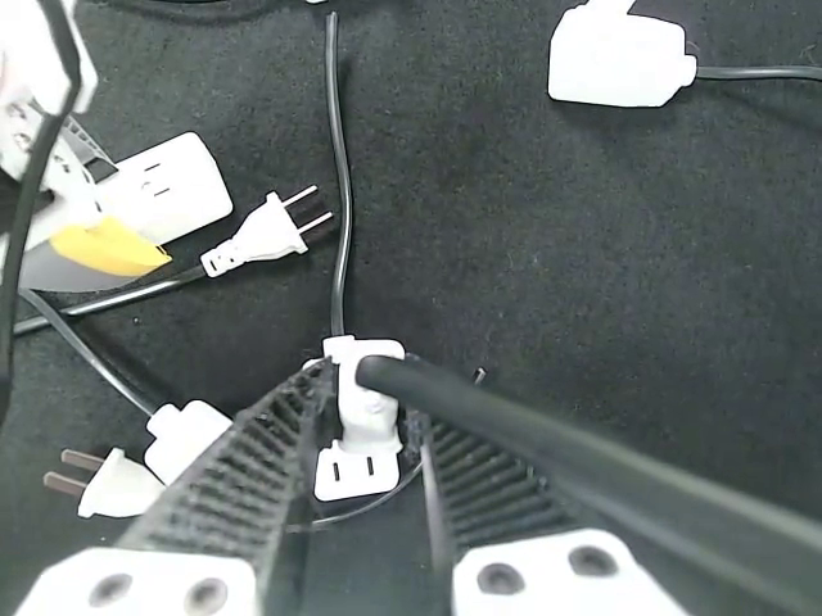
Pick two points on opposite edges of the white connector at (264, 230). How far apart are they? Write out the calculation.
Physical size ≈ 2.1 cm
Edges: (258, 208), (272, 260)
Size in pixels = √((272 - 258)² + (260 - 208)²) = 54 px
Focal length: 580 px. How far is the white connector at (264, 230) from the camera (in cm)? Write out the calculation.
Distance from the camera = focal length × physical size / size in pixels = 580 × 2.1 / 54 = 22.6 cm
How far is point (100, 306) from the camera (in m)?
0.225
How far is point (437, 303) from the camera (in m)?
0.228
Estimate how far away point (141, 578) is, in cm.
7.5
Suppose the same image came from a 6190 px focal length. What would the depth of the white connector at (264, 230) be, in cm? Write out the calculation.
Distance from the camera = focal length × physical size / size in pixels = 6190 × 2.1 / 54 = 240.7 cm
